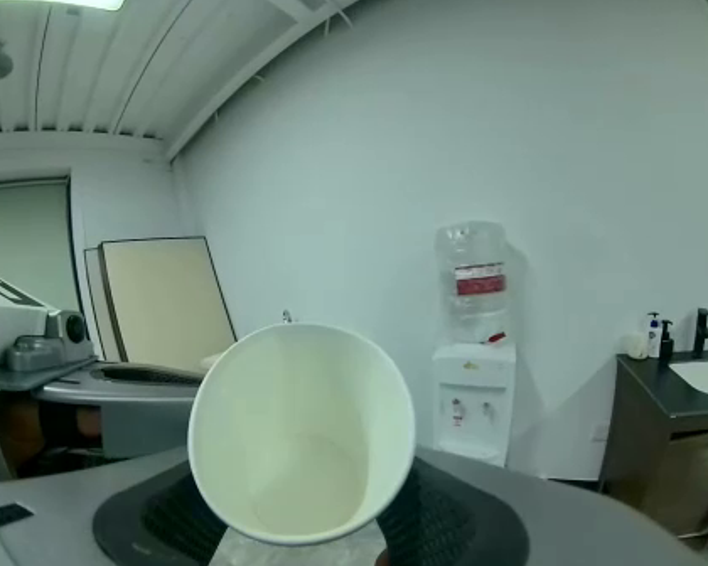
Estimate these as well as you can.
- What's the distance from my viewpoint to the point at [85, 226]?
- The camera is 137.8 centimeters from the point at [85, 226].
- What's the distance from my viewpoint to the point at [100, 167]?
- The camera is 152.8 centimeters from the point at [100, 167].
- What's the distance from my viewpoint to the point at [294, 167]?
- The camera is 148.8 centimeters from the point at [294, 167].
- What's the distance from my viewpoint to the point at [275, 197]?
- The camera is 158.3 centimeters from the point at [275, 197].
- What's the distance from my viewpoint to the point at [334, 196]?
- The camera is 138.4 centimeters from the point at [334, 196].
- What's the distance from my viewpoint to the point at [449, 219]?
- The camera is 112.4 centimeters from the point at [449, 219].
